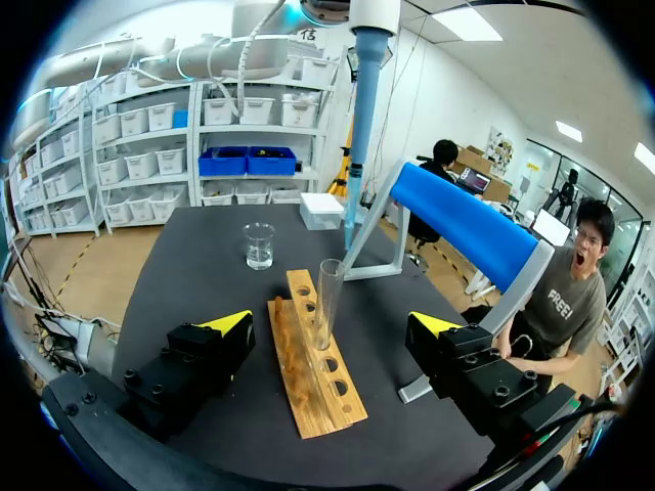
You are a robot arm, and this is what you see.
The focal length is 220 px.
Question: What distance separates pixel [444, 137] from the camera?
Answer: 2.68 metres

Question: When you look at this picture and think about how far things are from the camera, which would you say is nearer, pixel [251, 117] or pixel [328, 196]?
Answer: Pixel [328, 196]

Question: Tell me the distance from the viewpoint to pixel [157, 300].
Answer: 0.30 metres

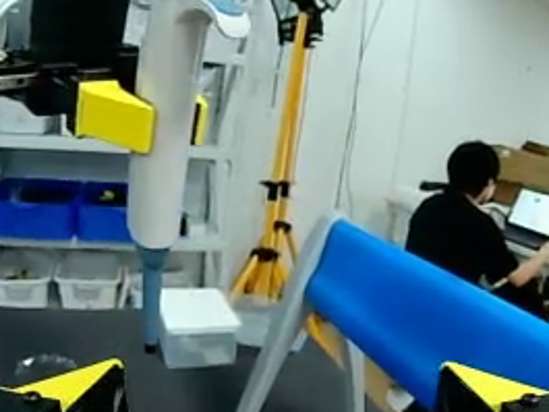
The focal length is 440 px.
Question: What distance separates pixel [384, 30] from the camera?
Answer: 2.62 metres

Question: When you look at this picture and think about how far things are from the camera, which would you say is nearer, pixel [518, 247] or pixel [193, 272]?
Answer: Pixel [518, 247]

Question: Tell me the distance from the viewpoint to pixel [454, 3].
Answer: 2.77 metres

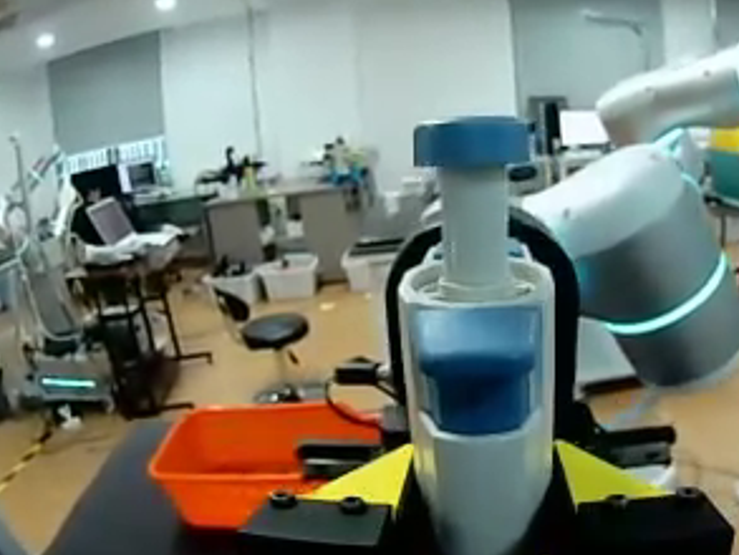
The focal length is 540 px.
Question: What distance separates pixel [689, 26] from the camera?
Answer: 4.63 metres

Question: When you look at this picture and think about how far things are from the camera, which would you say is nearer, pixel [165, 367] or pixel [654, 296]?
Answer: Pixel [654, 296]

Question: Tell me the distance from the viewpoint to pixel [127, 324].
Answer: 2.74 metres

